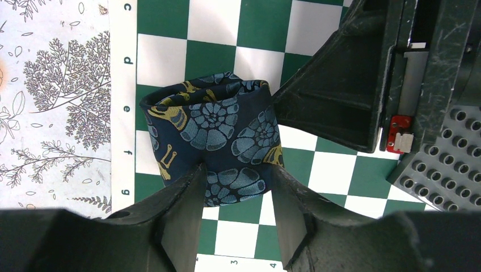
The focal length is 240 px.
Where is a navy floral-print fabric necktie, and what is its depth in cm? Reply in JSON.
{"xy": [211, 115], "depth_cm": 13.6}
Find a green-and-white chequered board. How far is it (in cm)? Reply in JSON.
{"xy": [254, 38], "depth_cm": 18.2}
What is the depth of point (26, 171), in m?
0.206
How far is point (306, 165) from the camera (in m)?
0.207
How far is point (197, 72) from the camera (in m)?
0.187
